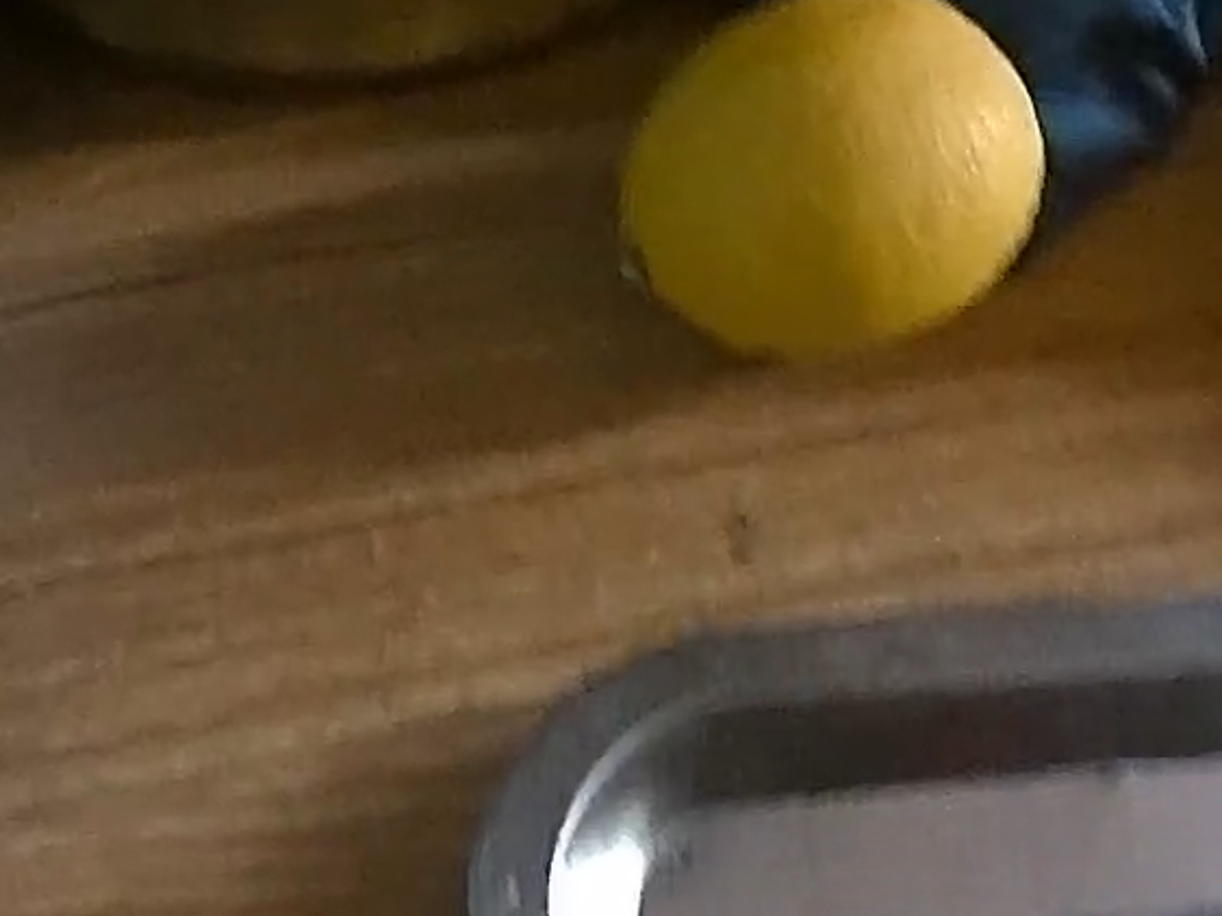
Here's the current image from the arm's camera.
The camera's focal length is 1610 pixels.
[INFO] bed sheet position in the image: can't see any bed sheet
